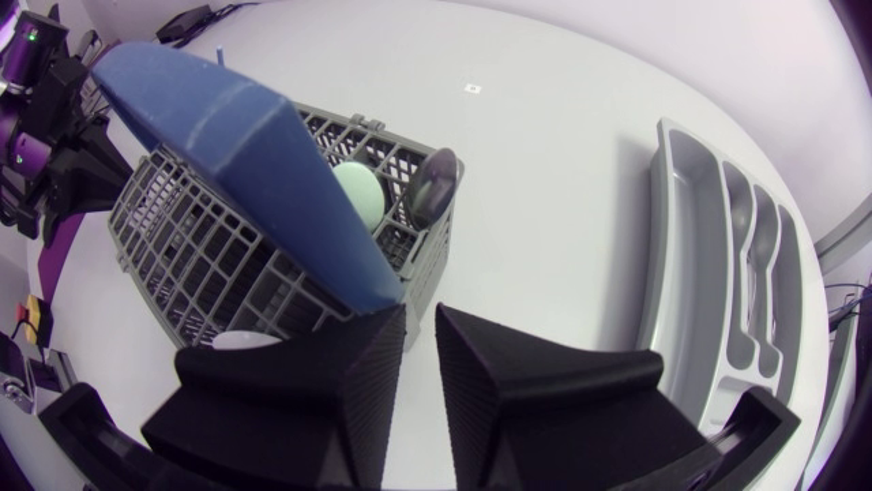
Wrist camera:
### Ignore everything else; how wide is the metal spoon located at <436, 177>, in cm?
1.7 cm.

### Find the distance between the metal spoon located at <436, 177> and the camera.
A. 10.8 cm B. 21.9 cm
A

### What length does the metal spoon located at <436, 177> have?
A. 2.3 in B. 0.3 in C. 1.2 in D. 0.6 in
C

